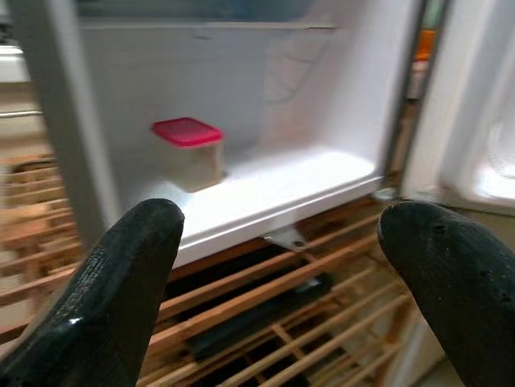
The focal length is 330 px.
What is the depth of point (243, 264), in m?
0.40
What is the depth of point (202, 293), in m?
0.33
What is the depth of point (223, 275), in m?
0.37
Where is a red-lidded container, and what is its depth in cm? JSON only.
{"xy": [187, 152], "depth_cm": 39.4}
